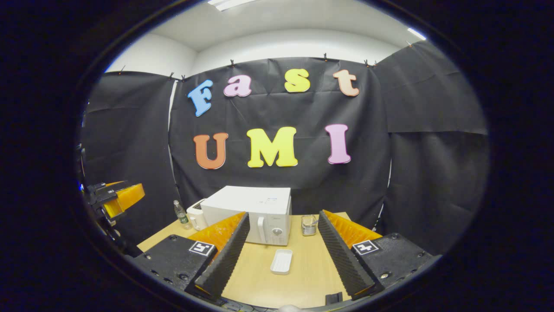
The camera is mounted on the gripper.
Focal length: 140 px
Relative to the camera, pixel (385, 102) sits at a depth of 75.9 cm.
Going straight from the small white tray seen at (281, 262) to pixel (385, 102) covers 133.2 cm.
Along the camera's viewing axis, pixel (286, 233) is 51.8 cm out.
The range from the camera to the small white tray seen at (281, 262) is 41.9 cm.
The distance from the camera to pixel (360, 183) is 88.8 cm.
